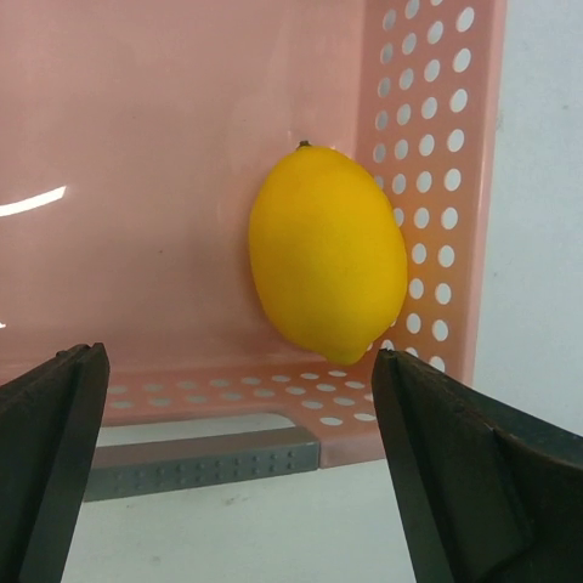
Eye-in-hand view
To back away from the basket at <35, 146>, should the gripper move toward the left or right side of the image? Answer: Right
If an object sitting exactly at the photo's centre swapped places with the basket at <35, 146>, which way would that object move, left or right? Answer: Left
